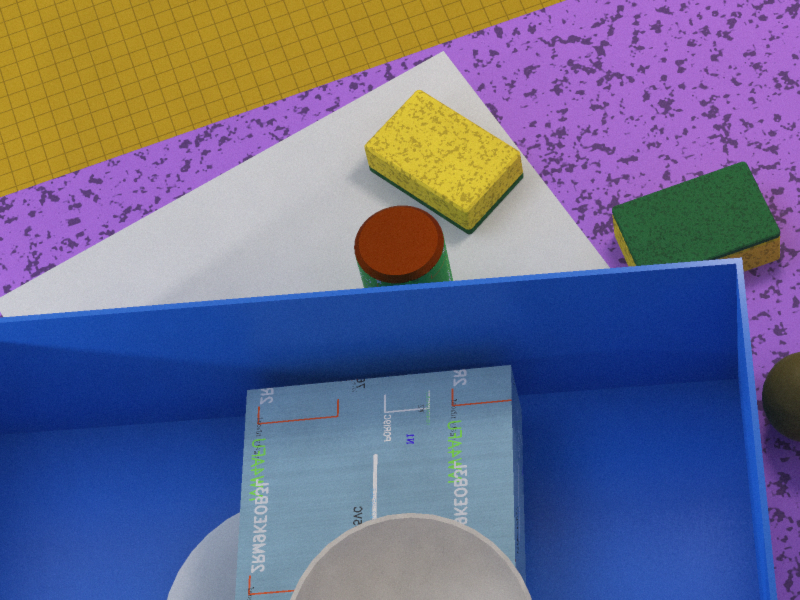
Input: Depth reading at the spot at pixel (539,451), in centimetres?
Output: 182 cm
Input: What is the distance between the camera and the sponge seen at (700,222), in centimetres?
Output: 186 cm
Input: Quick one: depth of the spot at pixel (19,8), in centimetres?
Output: 294 cm
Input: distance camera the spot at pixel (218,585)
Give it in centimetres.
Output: 179 cm
